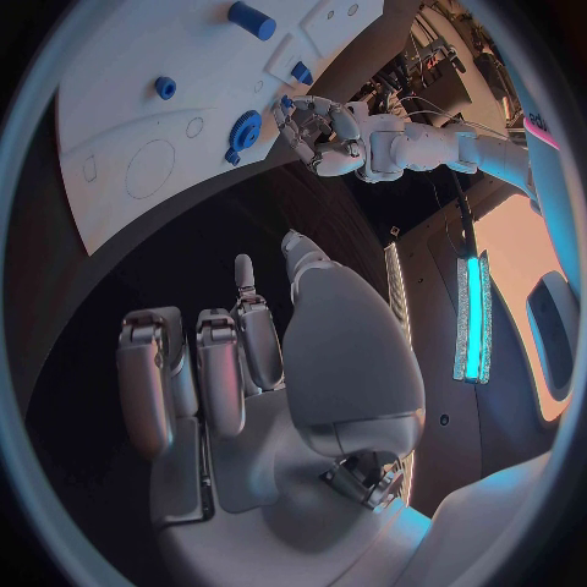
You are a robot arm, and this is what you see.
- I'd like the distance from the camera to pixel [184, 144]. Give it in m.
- 0.142 m.
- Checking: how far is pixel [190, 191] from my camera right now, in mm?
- I'd say 252 mm.
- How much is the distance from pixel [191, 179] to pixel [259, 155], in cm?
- I'd say 19.7 cm.
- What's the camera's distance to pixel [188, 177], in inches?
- Around 7.7 in.
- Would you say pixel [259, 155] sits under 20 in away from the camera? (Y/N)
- Y
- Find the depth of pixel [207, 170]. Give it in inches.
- 8.6 in.
